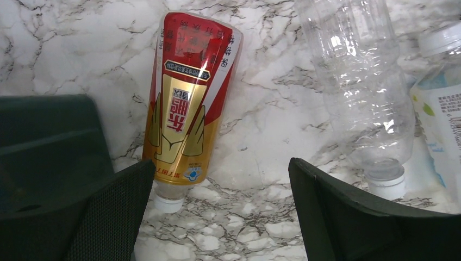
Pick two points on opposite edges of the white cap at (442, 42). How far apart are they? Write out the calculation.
Actual size ~ 1.7 cm
Endpoints: (438, 29), (445, 50)
Size in pixels = sqrt((445 - 438)**2 + (50 - 29)**2) = 22 px
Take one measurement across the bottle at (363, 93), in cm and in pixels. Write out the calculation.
Actual size ~ 7.8 cm
Endpoints: (325, 105), (405, 81)
Size in pixels = sqrt((405 - 325)**2 + (105 - 81)**2) = 84 px
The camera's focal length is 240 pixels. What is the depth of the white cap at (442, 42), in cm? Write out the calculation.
Distance from the camera = focal length * actual size / size in pixels = 240 * 1.7 / 22 = 18.5 cm
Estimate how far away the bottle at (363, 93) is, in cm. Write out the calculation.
Distance from the camera = focal length * actual size / size in pixels = 240 * 7.8 / 84 = 22.3 cm
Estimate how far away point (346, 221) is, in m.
0.078
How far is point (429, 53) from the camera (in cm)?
19.0
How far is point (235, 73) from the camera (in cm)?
24.2
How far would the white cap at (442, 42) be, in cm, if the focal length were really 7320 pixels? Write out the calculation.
Distance from the camera = focal length * actual size / size in pixels = 7320 * 1.7 / 22 = 565.6 cm
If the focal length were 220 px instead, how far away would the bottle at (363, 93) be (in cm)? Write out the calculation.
Distance from the camera = focal length * actual size / size in pixels = 220 * 7.8 / 84 = 20.4 cm
